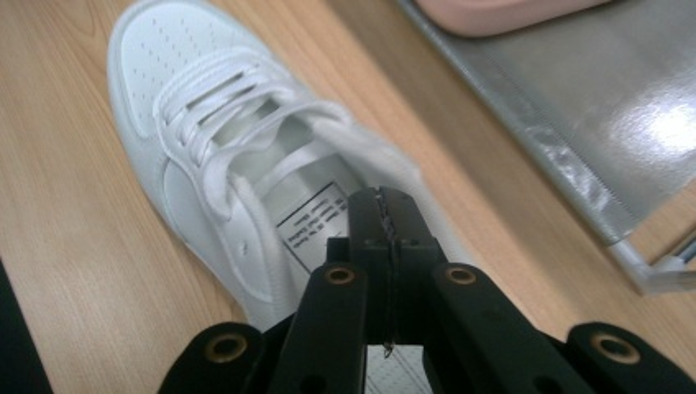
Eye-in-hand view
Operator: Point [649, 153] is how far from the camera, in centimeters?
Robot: Roughly 23.8 cm.
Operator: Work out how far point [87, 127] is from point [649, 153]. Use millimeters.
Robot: The distance is about 369 mm.
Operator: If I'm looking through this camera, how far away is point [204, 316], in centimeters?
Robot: Roughly 19.6 cm.
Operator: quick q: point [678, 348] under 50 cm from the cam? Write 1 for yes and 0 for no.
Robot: 1
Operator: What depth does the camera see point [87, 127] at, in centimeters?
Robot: Estimated at 22.6 cm.
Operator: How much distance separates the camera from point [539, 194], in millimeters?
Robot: It's about 228 mm away.
